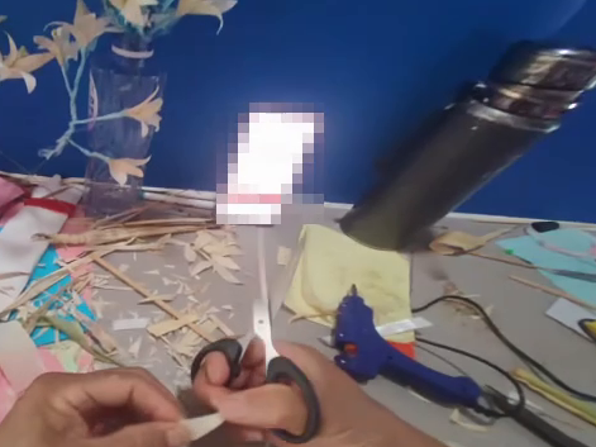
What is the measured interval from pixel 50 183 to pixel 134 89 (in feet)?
0.597

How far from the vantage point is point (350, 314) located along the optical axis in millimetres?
405

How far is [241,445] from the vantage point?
0.271 metres

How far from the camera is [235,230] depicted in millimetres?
461

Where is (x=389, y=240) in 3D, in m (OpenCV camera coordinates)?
(0.097, 0.028, 0.537)

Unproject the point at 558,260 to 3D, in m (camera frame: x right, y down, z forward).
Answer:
(0.302, 0.066, 0.648)

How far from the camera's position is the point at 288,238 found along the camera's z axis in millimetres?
487

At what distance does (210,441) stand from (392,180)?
369mm

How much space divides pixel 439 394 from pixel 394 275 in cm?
16.5

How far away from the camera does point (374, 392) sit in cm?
36.5

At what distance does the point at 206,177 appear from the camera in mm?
448

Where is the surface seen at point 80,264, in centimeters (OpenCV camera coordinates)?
(-19.5, 4.9, 33.1)

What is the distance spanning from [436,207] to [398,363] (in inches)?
8.76

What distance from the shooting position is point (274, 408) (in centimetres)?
19.7

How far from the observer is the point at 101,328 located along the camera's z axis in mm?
286

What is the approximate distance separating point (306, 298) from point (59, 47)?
0.369 metres

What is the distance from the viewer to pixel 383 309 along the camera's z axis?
0.444 meters
